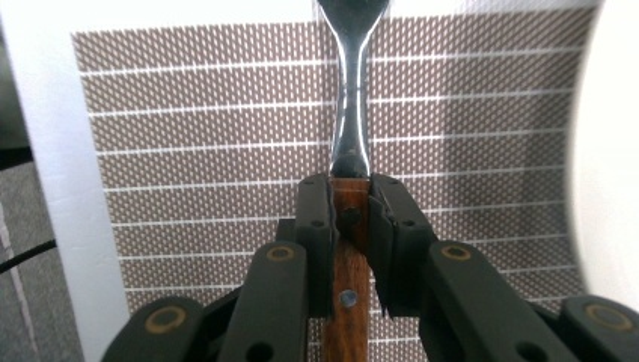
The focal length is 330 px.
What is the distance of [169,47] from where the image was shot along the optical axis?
0.10 metres

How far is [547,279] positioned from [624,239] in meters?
0.03

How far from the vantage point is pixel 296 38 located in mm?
103

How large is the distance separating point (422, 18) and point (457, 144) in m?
0.04

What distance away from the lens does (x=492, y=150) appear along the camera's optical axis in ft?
0.37

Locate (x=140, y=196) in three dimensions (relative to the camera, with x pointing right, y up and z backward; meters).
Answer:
(-0.062, -0.006, -0.114)

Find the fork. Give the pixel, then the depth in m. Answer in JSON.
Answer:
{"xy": [350, 113], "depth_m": 0.102}

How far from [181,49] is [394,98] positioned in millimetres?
70

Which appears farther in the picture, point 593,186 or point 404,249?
point 593,186

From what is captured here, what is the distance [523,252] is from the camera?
4.79 inches

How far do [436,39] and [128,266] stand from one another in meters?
0.13

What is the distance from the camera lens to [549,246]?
4.76 inches

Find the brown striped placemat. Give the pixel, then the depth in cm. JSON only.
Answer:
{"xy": [211, 122], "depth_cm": 10.9}

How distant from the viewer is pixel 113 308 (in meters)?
0.13

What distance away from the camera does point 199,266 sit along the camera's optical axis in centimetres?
12.2

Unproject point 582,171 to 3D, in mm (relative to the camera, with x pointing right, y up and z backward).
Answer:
(93, 3, -114)

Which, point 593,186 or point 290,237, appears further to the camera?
point 593,186

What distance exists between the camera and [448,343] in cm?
6.2
